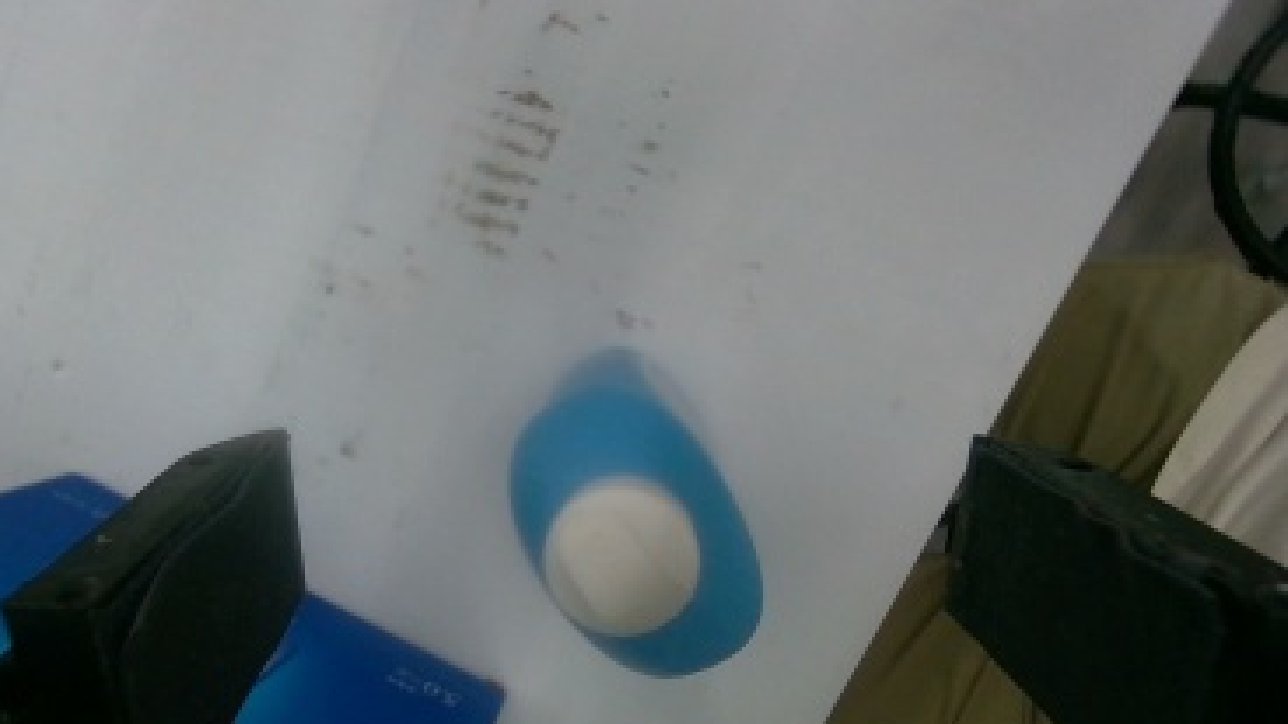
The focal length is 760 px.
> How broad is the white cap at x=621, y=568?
It measures about 3.2 centimeters.
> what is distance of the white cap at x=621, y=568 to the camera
I'd say 15.5 centimeters.
